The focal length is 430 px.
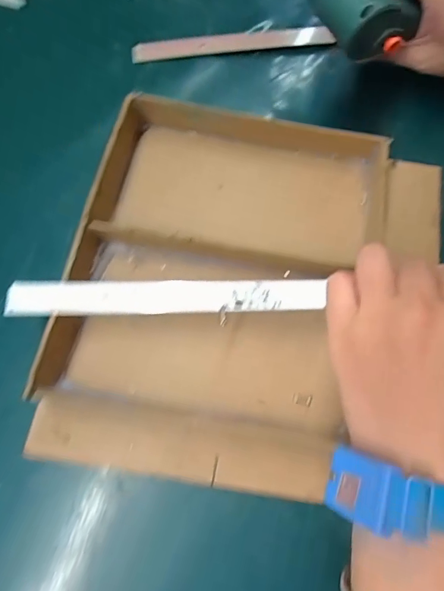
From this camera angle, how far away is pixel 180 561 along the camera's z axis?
0.279 meters

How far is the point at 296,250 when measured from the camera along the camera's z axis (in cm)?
33.9

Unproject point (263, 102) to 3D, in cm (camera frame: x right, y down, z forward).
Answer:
(3.9, -18.2, 37.8)

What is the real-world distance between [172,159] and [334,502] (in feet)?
0.863

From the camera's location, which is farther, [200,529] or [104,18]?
[104,18]

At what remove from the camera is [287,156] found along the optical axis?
0.331 meters

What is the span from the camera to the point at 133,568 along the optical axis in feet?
0.915

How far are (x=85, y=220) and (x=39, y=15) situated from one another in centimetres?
24.2

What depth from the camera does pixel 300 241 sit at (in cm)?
33.8

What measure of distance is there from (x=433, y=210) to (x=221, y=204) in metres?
0.170

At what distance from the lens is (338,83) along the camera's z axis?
359mm

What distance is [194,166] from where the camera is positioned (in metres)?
0.336

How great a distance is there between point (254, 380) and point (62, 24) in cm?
36.3

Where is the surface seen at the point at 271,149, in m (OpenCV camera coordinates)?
(0.041, -0.119, 0.331)

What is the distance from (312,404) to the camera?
28.8cm

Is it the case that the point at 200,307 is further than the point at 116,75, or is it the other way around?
the point at 116,75

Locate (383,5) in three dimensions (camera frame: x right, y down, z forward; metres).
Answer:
(0.101, -0.183, 0.238)

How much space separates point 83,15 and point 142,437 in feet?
1.219

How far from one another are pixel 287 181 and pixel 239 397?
16.8 cm

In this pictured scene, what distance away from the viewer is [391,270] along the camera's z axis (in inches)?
8.51

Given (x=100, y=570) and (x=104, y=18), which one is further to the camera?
(x=104, y=18)
